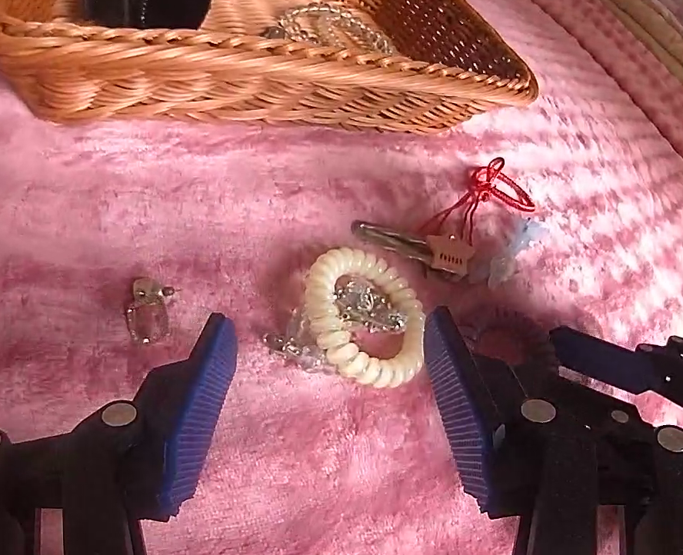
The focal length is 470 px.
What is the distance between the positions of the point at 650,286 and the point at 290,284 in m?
0.262

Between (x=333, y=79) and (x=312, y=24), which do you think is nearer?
(x=333, y=79)

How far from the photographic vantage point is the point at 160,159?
0.181 meters

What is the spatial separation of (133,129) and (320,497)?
162 millimetres

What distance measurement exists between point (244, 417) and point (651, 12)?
3.265ft

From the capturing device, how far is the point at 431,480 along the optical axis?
15.2 cm

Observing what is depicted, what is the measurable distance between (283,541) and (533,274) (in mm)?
182

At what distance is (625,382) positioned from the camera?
0.183 meters

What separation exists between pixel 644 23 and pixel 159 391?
100.9cm

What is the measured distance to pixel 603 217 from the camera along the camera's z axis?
1.014ft

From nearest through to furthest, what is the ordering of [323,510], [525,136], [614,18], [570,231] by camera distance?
1. [323,510]
2. [570,231]
3. [525,136]
4. [614,18]

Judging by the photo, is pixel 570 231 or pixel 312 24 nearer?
pixel 312 24

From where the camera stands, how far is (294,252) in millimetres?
184

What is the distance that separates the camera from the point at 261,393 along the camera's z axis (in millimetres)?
147

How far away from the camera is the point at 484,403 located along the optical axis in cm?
8.8

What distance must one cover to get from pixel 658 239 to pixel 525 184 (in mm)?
160

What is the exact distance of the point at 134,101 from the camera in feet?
0.556

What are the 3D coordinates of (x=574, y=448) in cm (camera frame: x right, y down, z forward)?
(4.1, 3.2, 7.3)

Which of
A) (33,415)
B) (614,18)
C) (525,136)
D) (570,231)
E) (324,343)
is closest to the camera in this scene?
(33,415)

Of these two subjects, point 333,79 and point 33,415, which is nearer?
point 33,415

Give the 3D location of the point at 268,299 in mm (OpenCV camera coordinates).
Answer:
(-26, 8, 167)

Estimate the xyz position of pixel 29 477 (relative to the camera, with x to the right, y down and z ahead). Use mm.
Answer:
(-56, 39, 67)

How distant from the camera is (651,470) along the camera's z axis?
2.73 inches
